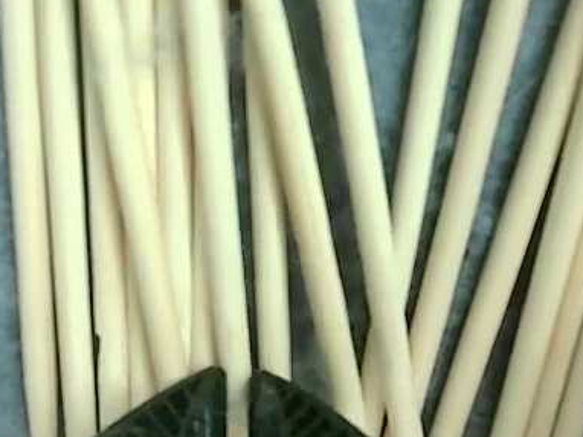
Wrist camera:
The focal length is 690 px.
* **point x=257, y=291 camera range (centimeters):** 12.1
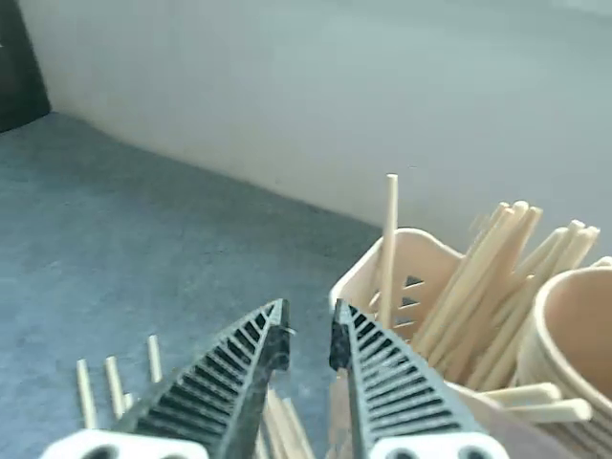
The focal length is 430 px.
* **point x=345, y=73 camera range (centimeters):** 41.4
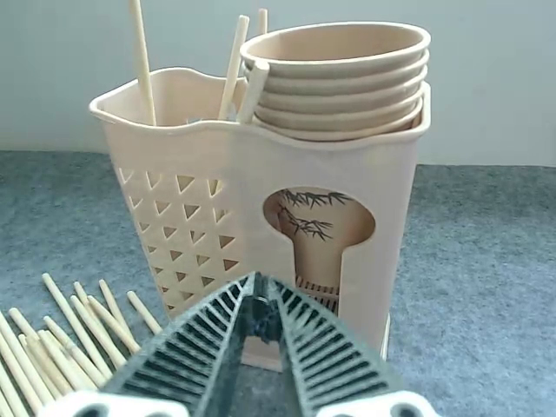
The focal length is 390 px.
* **point x=350, y=215 camera range (centimeters):** 16.7
